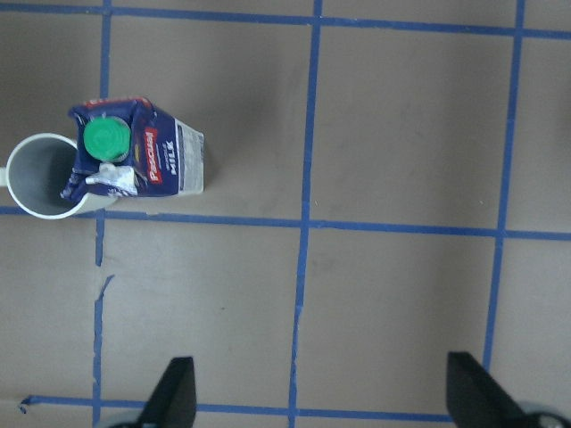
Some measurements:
[request] Along the viewing direction, how far away is the surface at (520, 402)?
A: 52.1 cm B: 26.3 cm
[reply] A: 52.1 cm
[request] need distance the surface at (254, 142) to the surface at (245, 130)
[reply] 1.7 cm
[request] From this vantage point, how far off is the surface at (254, 142)?
A: 174.9 cm B: 92.6 cm C: 49.0 cm D: 330.2 cm
[reply] C: 49.0 cm
[request] 21 cm: is the surface at (335, 21) farther than that from the camera?
A: No B: Yes
[reply] B: Yes
